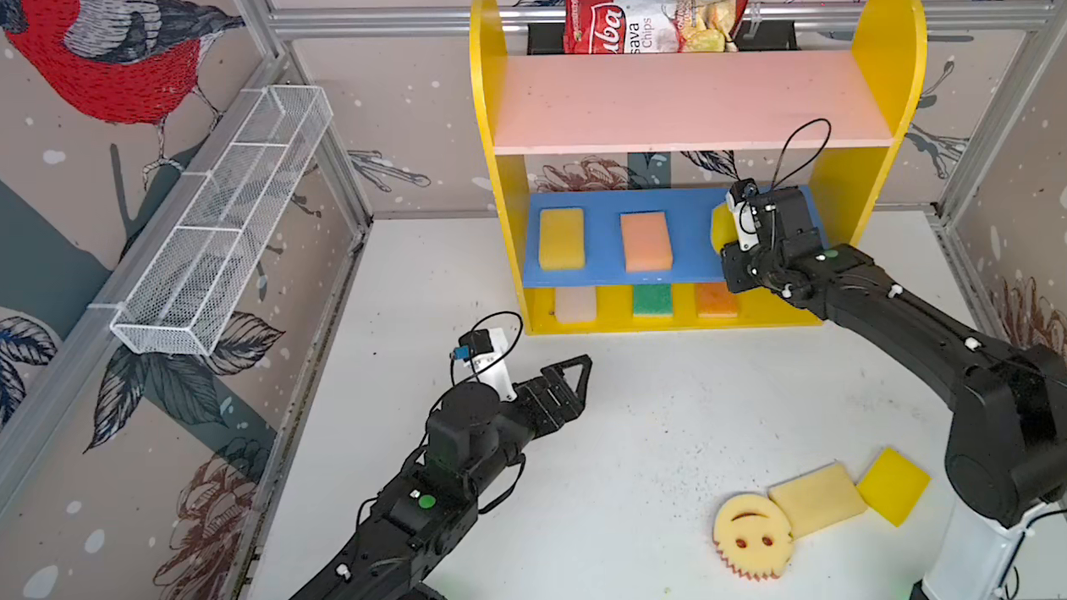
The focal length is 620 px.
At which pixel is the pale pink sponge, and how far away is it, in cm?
(574, 304), 104.8 cm
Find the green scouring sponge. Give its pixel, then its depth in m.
(651, 300), 1.067 m
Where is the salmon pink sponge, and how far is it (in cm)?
(646, 239), 96.7 cm
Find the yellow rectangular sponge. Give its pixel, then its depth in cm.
(562, 238), 97.6 cm
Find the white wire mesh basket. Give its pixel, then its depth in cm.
(185, 295), 71.7 cm
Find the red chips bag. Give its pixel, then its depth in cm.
(595, 22), 87.7 cm
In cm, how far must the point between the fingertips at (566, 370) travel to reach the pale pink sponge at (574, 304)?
26.4
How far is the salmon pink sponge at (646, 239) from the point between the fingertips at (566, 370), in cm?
27.1
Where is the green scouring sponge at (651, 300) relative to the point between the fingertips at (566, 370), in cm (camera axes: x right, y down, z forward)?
12.1, -7.5, 27.4
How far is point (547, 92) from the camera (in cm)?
81.0
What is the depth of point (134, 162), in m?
0.721
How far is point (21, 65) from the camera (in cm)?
59.2
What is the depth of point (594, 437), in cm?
92.7
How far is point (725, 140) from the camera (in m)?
0.745
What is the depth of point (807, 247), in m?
0.722
